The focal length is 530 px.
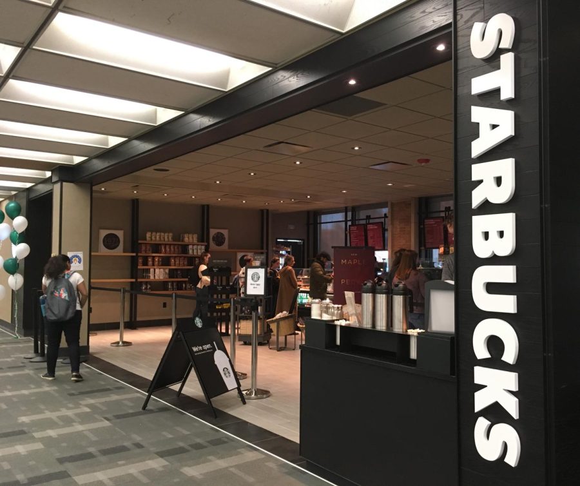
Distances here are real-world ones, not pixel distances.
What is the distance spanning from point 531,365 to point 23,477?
124 inches

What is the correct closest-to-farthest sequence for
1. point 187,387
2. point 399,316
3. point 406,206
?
1. point 399,316
2. point 187,387
3. point 406,206

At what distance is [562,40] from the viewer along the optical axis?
2.23 meters

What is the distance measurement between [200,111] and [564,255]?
372 centimetres

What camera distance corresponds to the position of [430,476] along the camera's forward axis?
2.78 metres

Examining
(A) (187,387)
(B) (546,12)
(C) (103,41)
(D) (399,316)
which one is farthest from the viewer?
(A) (187,387)

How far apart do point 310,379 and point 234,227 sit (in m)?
10.4

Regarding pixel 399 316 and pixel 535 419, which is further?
pixel 399 316

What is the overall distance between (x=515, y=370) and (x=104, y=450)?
119 inches

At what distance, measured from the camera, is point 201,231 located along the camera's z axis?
43.2 ft

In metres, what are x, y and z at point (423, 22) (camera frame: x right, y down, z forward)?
(0.72, -1.19, 2.89)

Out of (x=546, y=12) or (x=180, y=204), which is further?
(x=180, y=204)

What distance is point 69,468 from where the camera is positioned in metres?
3.58

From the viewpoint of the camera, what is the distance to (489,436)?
2336 mm

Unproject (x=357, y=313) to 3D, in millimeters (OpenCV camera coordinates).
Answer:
(439, 460, 3488)

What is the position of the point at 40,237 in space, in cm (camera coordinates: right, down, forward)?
(-481, -11, 1030)

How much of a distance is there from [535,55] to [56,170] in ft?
24.5

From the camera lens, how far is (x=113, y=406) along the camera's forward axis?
5184mm

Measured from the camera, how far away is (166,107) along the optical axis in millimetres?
5023

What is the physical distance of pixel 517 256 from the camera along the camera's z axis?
226 cm

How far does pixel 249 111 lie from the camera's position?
4383mm

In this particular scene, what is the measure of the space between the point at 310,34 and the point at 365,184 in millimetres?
6179

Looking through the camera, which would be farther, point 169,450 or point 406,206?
point 406,206
